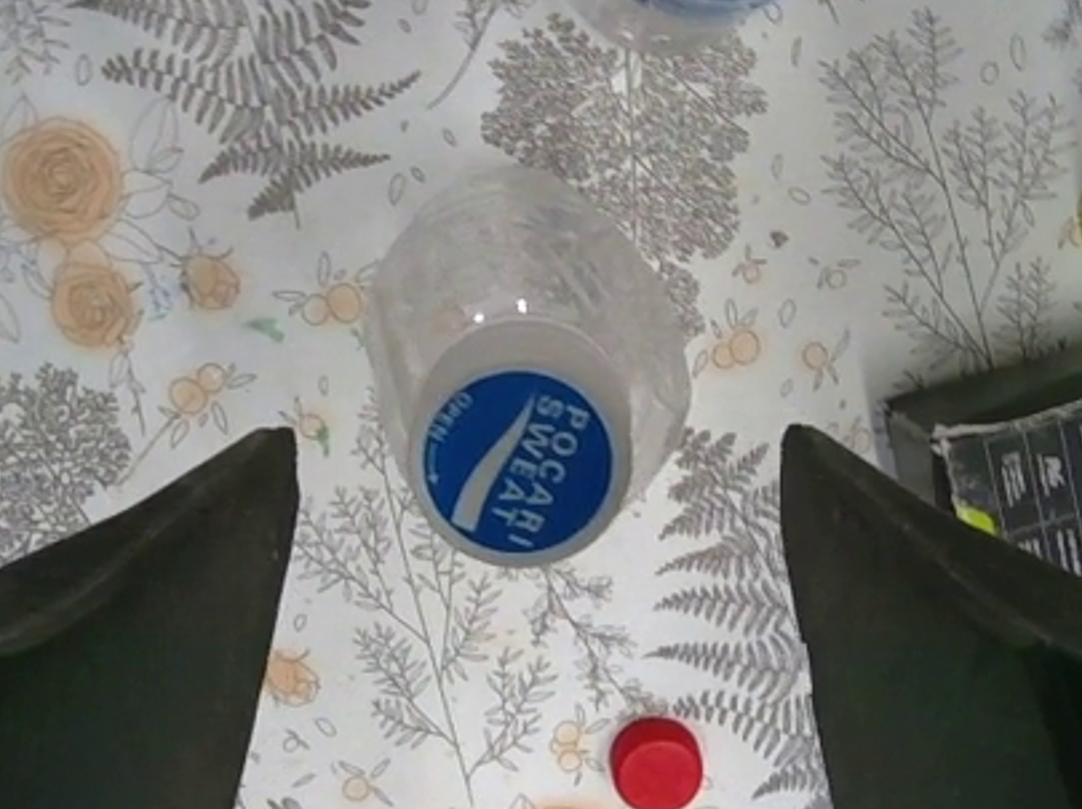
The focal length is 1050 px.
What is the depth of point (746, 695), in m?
0.37
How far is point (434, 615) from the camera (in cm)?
36.0
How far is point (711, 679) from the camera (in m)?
0.37
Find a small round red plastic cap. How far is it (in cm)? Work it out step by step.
Location: (655, 756)
Endpoints: (613, 766), (701, 766)
Span in pixels = 701 - 613 = 88 px
Actual span ≈ 3.0 cm
Depth = focal length × actual span / span in pixels = 1050 × 3.0 / 88 = 35.8 cm
